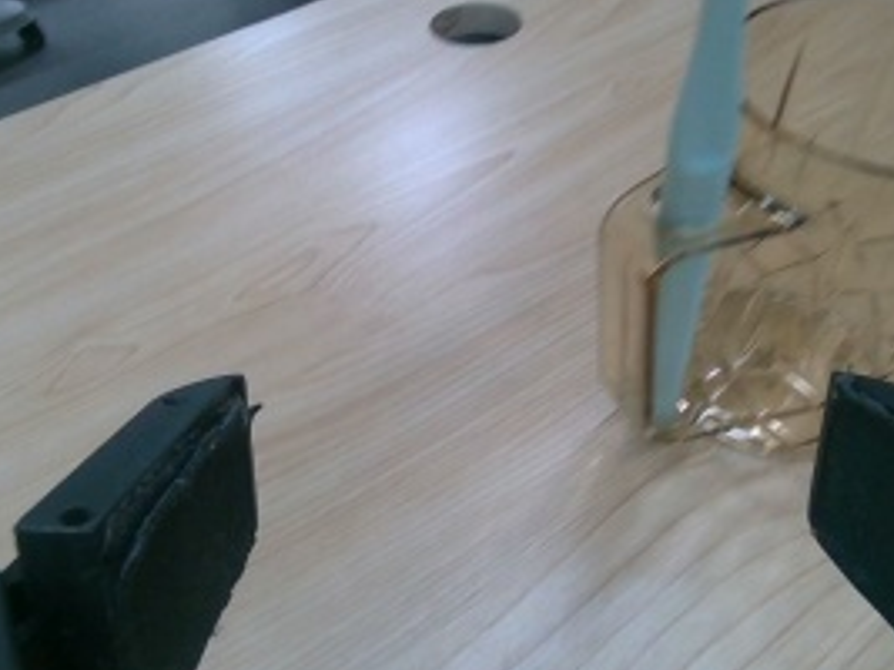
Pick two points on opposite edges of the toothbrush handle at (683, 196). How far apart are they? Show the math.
Real size: about 1.2 cm
Edge pixels: (662, 193), (724, 204)
Size in pixels = sqrt((724 - 662)^2 + (204 - 193)^2) = 63 px
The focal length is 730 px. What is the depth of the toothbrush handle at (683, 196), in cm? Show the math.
Distance from the camera = focal length * real size / size in pixels = 730 * 1.2 / 63 = 13.9 cm
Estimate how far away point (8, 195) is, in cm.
30.9
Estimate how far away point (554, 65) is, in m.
0.35
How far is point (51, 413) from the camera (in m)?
0.23
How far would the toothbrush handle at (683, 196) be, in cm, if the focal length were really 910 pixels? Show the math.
Distance from the camera = focal length * real size / size in pixels = 910 * 1.2 / 63 = 17.3 cm
